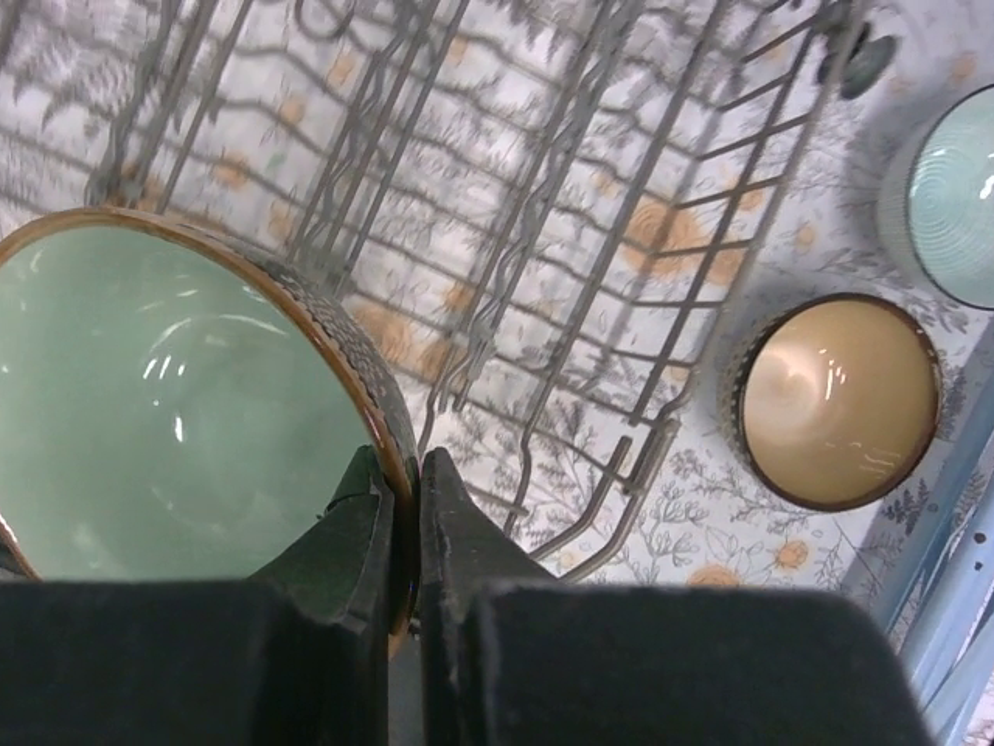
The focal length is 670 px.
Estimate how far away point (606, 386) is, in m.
0.387
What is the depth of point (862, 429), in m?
0.367
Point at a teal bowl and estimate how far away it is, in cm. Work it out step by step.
Location: (969, 201)
Edges: (969, 95), (969, 305)
Size in the image = 305 - 95 = 210 px
Actual size ≈ 10.4 cm
Depth = focal length · actual size / size in the image = 670 · 10.4 / 210 = 33.2 cm
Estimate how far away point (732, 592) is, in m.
0.033
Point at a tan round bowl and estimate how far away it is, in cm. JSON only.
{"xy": [833, 392], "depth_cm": 38.0}
